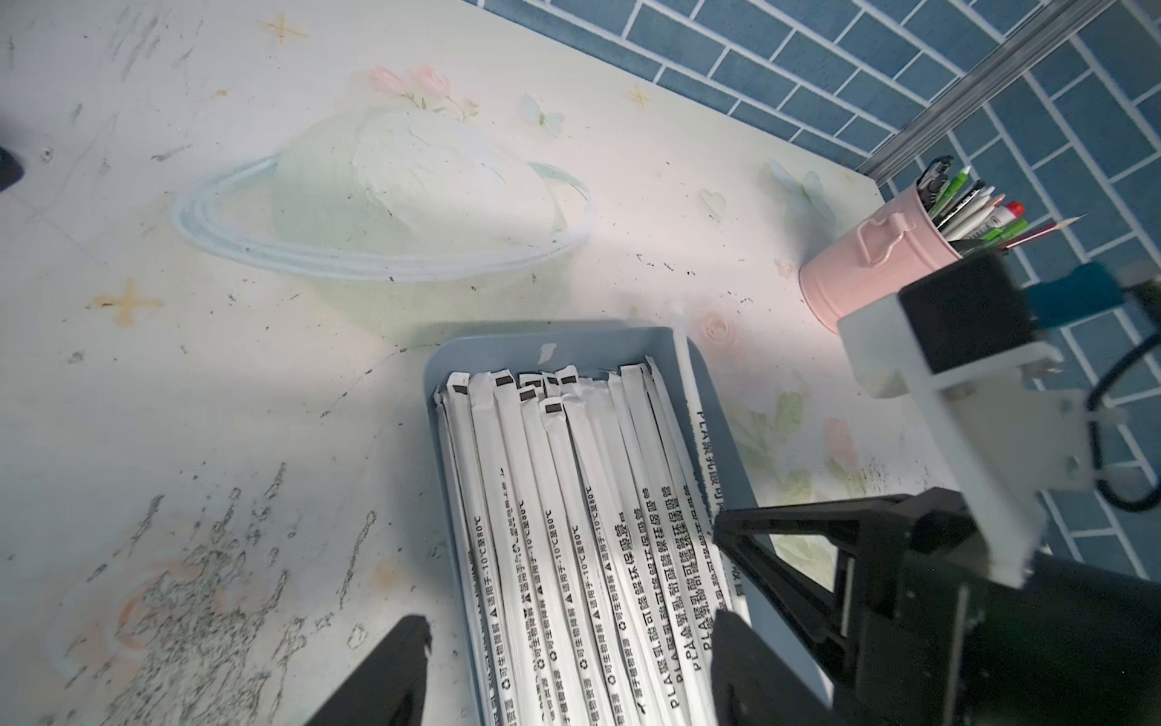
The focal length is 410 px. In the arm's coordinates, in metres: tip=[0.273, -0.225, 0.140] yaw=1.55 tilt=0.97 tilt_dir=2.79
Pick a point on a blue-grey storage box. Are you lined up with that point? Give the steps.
Blue-grey storage box: at (598, 349)
Going straight down, the gripper lands at: (457, 603)
Offset right in the picture ≈ 0.071 m
Offset up in the picture ≈ 0.138 m
Picture right, in the arm's axes = (cos(yaw), sin(yaw)) = (cos(1.55), sin(1.55)) = (0.021, 1.000)
Picture up, in the arm's axes = (-sin(yaw), cos(yaw)) = (-1.000, 0.021)
Move = offset right × picture right + offset up × picture up = 0.071 × (0.021, 1.000) + 0.138 × (-1.000, 0.021) = (-0.137, 0.074) m
New position = tip + move = (0.273, -0.225) + (-0.137, 0.074) = (0.136, -0.151) m
Distance to move = √((-0.137)² + 0.074²) = 0.156 m
Lined up (within 0.02 m)? 0.156 ≥ 0.02, so no
